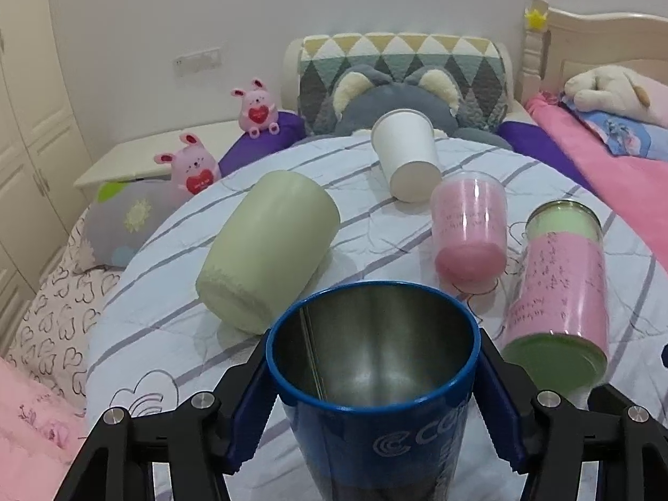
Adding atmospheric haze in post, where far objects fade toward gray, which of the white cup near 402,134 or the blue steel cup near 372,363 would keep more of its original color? the blue steel cup
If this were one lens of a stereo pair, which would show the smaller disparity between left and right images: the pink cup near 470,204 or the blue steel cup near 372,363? the pink cup
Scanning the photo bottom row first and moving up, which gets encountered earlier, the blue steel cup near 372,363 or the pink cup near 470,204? the blue steel cup
